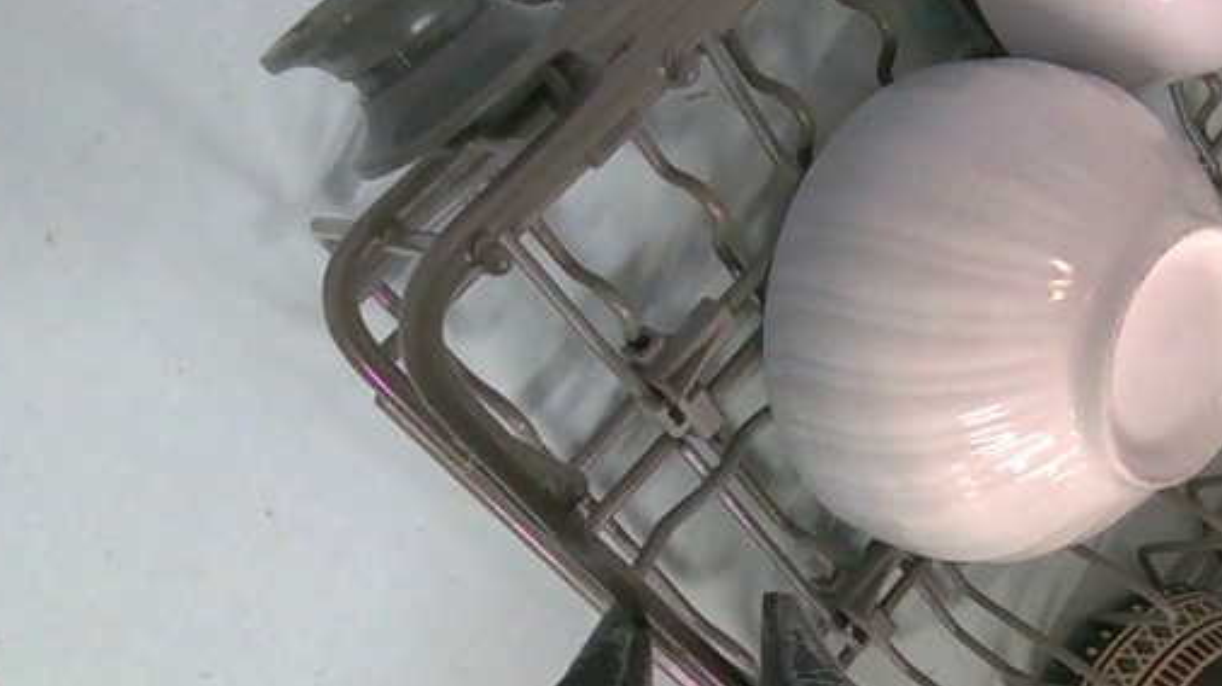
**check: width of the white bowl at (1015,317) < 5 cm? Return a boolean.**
False

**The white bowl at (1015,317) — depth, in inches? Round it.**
8 in

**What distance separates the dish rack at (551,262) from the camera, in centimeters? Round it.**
21 cm

